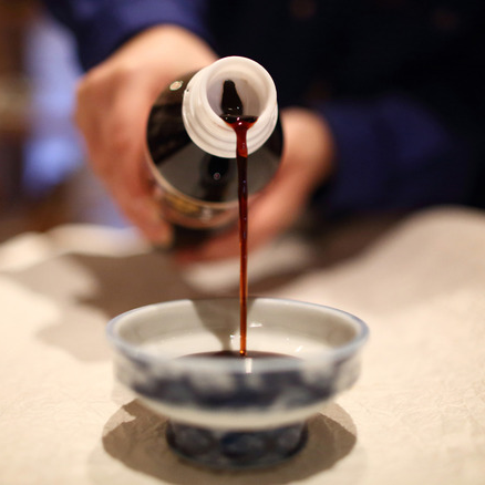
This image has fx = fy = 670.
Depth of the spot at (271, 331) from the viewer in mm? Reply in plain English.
From the viewpoint of this photo, the spot at (271, 331) is 270 millimeters away.

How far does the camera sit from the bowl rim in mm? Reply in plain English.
The bowl rim is at a depth of 212 millimeters.

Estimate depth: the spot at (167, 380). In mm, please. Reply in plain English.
Seen from the camera, the spot at (167, 380) lies at a depth of 201 millimeters.

